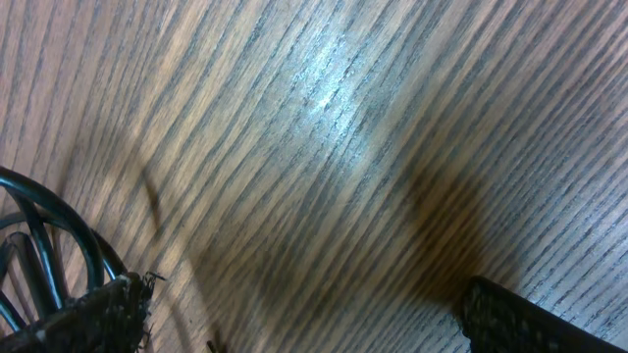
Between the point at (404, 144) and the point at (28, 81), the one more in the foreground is the point at (404, 144).
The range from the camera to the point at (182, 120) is 0.113 m.
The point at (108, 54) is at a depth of 0.116 m.
